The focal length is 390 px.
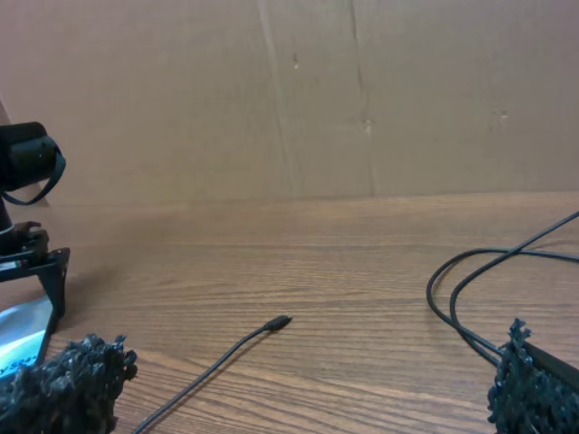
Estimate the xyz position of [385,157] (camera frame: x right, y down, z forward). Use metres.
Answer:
(0.153, -0.094, 0.611)

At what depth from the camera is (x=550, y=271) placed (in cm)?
38.0

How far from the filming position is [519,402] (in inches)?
3.30

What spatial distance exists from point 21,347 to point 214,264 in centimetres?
23.2

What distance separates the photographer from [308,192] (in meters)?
0.692

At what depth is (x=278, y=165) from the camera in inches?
27.32

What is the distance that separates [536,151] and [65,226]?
0.880m

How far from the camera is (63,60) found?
0.788m

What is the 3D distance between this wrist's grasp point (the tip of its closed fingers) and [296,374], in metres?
0.263

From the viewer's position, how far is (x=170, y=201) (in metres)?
0.834

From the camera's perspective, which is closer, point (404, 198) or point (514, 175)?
point (514, 175)

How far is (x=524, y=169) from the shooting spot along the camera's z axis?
536 mm

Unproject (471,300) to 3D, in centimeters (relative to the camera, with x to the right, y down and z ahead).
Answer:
(17.6, 8.1, 36.8)

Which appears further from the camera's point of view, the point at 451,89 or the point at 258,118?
the point at 258,118

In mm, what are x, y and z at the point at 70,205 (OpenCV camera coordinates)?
(-525, -28, 971)

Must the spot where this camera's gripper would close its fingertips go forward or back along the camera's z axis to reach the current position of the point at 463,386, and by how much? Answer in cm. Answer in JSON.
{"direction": "forward", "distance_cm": 19.3}

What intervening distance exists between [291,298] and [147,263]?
0.267m

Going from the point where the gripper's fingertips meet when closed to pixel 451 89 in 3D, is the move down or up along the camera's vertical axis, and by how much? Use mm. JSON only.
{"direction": "up", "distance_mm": 213}

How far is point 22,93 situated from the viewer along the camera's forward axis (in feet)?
2.871

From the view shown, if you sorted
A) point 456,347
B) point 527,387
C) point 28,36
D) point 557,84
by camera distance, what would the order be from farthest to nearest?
point 28,36
point 557,84
point 456,347
point 527,387

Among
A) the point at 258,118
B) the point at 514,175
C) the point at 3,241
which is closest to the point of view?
the point at 3,241

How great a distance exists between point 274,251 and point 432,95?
12.40 inches

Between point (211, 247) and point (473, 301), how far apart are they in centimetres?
37.5

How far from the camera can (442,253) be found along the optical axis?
451 millimetres

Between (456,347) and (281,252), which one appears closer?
(456,347)

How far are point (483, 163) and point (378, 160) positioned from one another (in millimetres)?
155

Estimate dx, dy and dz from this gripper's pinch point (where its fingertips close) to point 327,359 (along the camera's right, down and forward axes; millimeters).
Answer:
(29, 91, 249)
